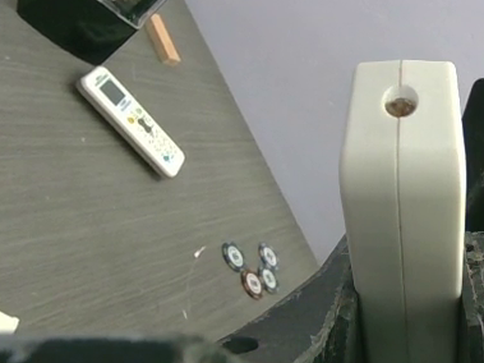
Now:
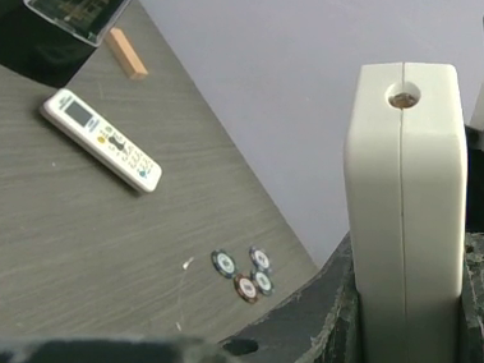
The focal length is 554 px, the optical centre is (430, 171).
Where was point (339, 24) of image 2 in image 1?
[370, 34]
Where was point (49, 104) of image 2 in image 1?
[85, 79]
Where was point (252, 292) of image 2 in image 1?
[257, 288]
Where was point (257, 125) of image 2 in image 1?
[278, 124]
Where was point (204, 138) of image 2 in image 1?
[227, 130]
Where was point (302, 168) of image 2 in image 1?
[317, 170]
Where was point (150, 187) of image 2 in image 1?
[171, 172]
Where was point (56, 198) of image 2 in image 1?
[82, 173]
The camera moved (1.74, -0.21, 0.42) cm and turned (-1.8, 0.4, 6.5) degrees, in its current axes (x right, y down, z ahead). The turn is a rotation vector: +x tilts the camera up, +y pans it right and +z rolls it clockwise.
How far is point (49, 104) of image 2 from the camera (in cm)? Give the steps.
Match in image 1: (85, 79)
Lens distortion: too large to triangulate
Depth ≈ 53.2 cm
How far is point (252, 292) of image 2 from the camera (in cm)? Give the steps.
Match in image 1: (257, 288)
Lens distortion: small
Corrected for the turn = (257, 288) rotated by (1.8, -0.4, -6.5) degrees = (267, 289)
Shift in x = 267 − 252 = 15 px
Pixels from centre = 267 − 430 = -163 px
Depth = (focal length × move right − pixels from centre × move ahead) / shift = (554 × 1.74 − (-163) × 0.42) / 15 = (963.96 − (-68.46)) / 15 = 1032.42 / 15 = 68.8 cm
